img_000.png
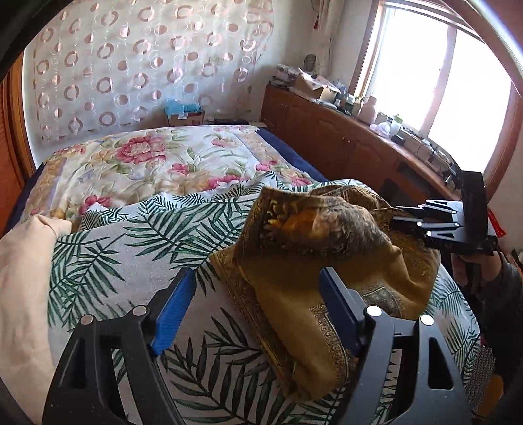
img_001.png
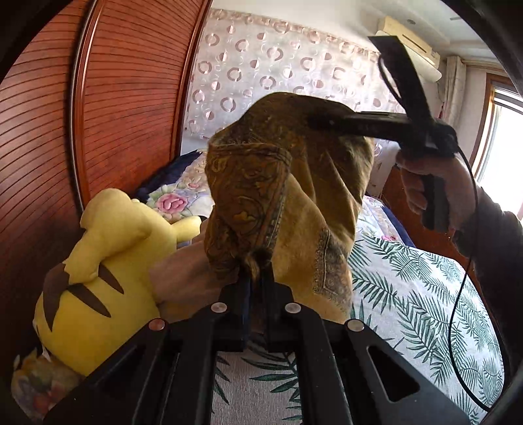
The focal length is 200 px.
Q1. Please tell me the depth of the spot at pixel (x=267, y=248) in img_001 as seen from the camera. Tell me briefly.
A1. Maybe 10.5 centimetres.

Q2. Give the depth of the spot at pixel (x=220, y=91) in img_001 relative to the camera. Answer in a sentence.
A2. The camera is 152.7 centimetres from the spot at pixel (x=220, y=91) in img_001.

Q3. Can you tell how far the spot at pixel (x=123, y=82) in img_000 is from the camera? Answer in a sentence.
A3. I'd estimate 101.1 centimetres.

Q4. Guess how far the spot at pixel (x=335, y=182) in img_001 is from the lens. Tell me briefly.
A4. About 15.6 centimetres.

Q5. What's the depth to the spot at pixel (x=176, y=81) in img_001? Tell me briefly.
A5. Around 72.8 centimetres.

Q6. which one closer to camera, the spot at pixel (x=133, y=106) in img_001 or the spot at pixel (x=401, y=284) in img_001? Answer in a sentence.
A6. It looks like the spot at pixel (x=401, y=284) in img_001 is nearer.

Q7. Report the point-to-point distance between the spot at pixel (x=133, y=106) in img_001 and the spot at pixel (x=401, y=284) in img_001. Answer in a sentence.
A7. The distance is about 86.5 centimetres.

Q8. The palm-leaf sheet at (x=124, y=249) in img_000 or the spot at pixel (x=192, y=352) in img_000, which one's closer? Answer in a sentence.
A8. Pretty sure it's the spot at pixel (x=192, y=352) in img_000.

